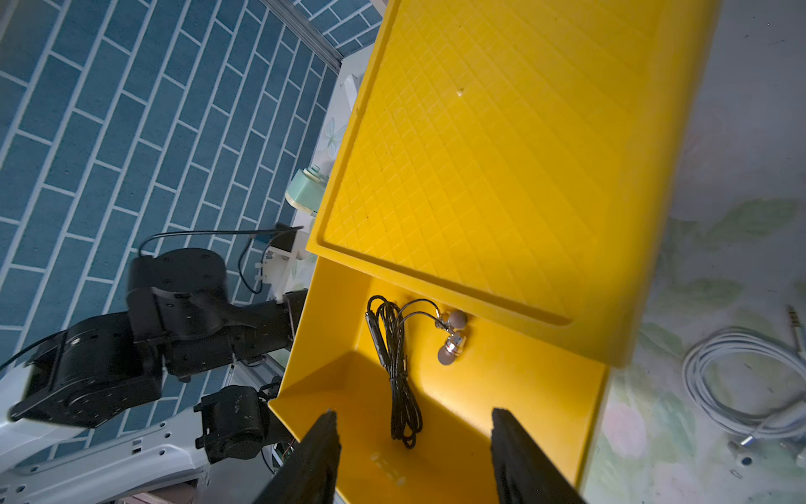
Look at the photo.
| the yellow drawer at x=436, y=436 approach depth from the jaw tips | 0.055 m. |
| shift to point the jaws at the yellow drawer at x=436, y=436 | Right by 0.018 m, down by 0.088 m. |
